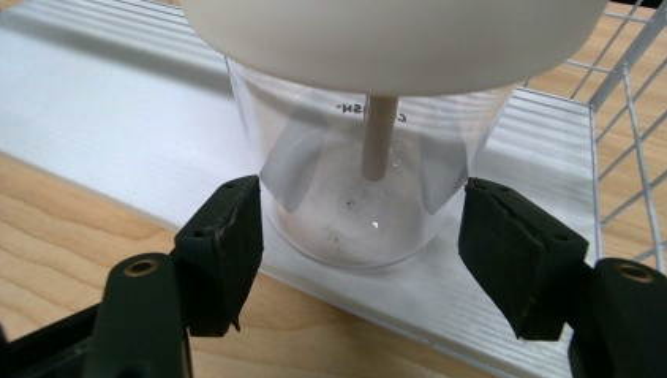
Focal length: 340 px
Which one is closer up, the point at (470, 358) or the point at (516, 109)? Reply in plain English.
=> I'd say the point at (470, 358).
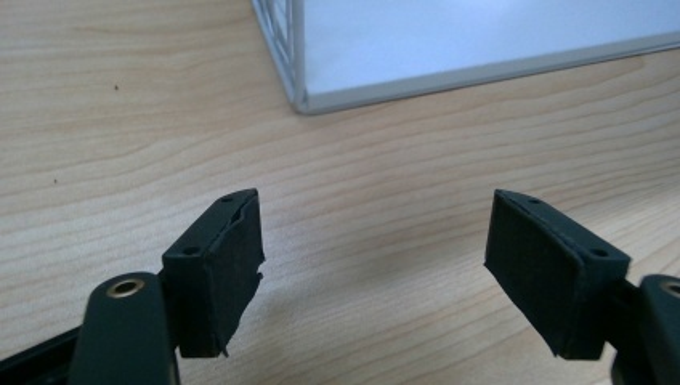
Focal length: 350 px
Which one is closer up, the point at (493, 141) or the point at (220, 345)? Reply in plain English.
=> I'd say the point at (220, 345).
